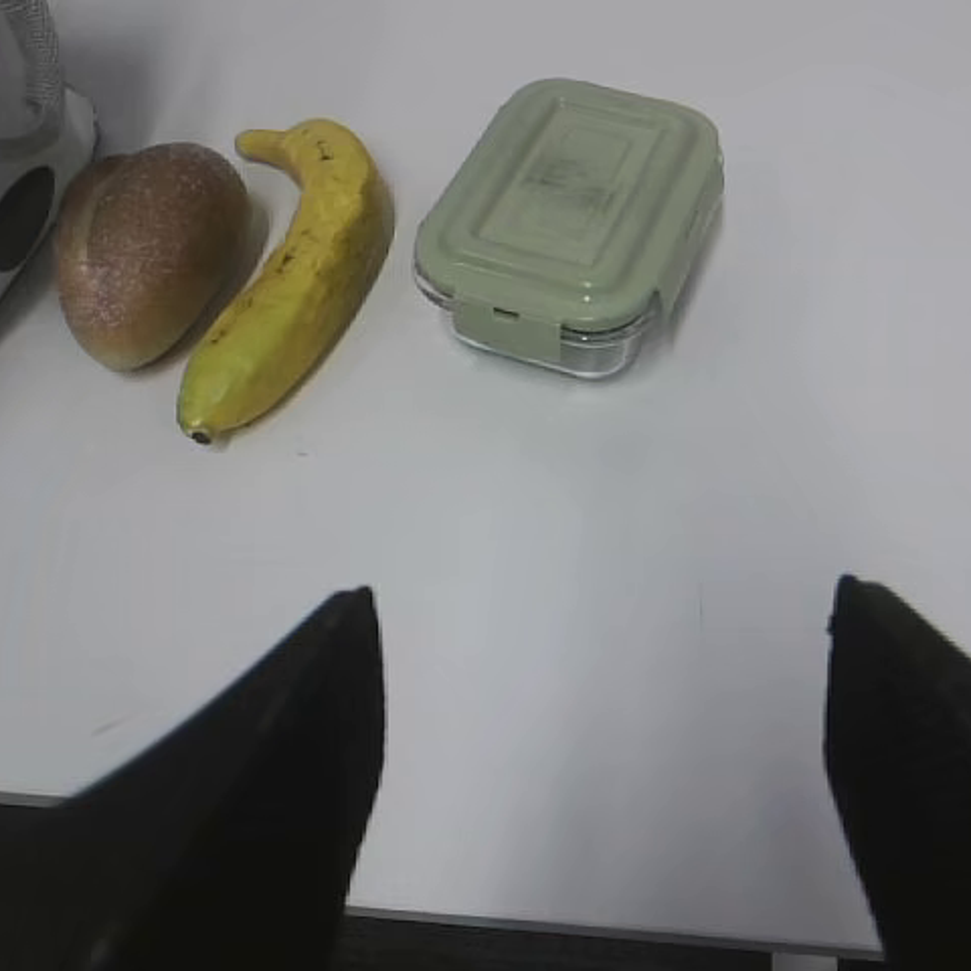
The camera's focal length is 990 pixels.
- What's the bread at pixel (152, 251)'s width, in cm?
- 10.0 centimetres
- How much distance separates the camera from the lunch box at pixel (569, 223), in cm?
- 40.5 centimetres
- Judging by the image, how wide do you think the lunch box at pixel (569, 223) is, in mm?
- 111 millimetres
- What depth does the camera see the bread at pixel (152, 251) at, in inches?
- 15.8 inches
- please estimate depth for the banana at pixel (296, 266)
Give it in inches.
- 16.5 inches
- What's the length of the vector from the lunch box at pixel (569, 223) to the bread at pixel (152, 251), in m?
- 0.167 metres
